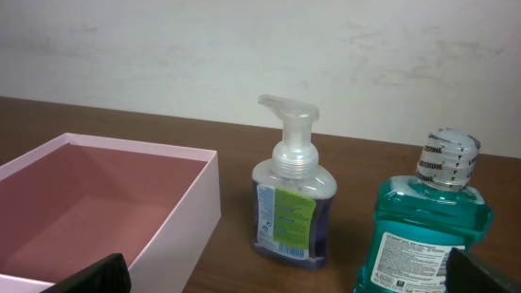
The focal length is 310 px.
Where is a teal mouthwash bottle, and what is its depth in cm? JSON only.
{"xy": [422, 239], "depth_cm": 21.5}
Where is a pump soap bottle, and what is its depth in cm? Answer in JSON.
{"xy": [294, 192], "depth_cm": 27.1}
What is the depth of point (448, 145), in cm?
18.7
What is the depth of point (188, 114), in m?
0.68
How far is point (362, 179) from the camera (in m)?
0.47
